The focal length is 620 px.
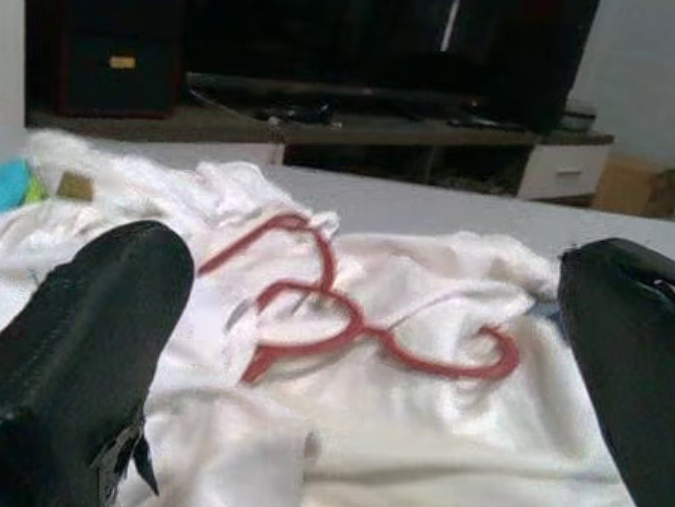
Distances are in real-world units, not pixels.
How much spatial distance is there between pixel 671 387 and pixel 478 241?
1.292ft

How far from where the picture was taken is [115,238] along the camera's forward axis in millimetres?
88

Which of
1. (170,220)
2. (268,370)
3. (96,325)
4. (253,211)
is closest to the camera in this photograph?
(96,325)

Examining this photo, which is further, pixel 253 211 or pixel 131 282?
pixel 253 211

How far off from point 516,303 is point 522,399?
125 millimetres

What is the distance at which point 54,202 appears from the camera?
412 millimetres

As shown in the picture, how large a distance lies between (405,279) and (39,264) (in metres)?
0.220

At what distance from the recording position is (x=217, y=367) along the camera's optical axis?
0.239m

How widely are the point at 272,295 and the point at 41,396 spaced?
1.026 ft

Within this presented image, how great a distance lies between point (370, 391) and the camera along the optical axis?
295 millimetres

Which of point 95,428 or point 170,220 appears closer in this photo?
point 95,428

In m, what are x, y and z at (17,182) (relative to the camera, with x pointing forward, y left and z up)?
(0.434, 0.235, 0.052)

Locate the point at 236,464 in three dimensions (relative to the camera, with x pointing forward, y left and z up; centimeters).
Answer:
(20.0, 3.3, -6.8)

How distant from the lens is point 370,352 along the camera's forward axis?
0.323 meters

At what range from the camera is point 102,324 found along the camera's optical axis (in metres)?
0.072

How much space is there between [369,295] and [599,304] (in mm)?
288

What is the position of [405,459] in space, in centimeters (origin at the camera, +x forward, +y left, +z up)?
(25.1, -2.7, -8.3)

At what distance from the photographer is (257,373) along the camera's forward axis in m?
0.294

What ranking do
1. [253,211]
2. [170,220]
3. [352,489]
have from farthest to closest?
[253,211], [170,220], [352,489]

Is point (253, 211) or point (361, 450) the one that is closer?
point (361, 450)

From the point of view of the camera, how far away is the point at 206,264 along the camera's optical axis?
409mm

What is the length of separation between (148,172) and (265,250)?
11.8 centimetres

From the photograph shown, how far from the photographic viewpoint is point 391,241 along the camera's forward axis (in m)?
0.461
